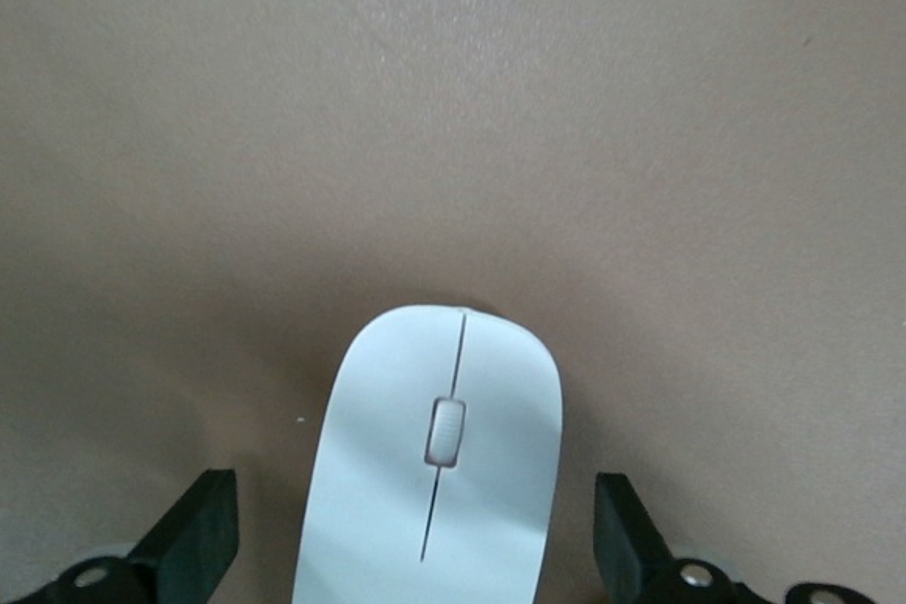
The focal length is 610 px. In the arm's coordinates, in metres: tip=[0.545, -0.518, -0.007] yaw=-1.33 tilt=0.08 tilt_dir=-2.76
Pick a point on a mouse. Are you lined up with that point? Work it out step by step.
Mouse: pixel (427, 509)
Going straight down, the gripper lands at: (417, 486)
Gap right in the picture: about 0.004 m
Gap up in the picture: about 0.005 m, ignoring height (the point only appears below the landing spot because of the viewpoint)
Picture right, in the arm's axes = (cos(yaw), sin(yaw)) = (cos(-1.33), sin(-1.33)) = (0.238, -0.971)
Picture up, in the arm's axes = (-sin(yaw), cos(yaw)) = (0.971, 0.238)
Move = gap right * picture right + gap up * picture up = 0.004 * (0.238, -0.971) + 0.005 * (0.971, 0.238) = (0.006, -0.003) m
Target = tip + move = (0.545, -0.518) + (0.006, -0.003) = (0.551, -0.521) m
Length of the move = sqrt(0.006^2 + (-0.003)^2) = 0.007 m
Lined up (within 0.02 m)? 0.007 < 0.02, so yes
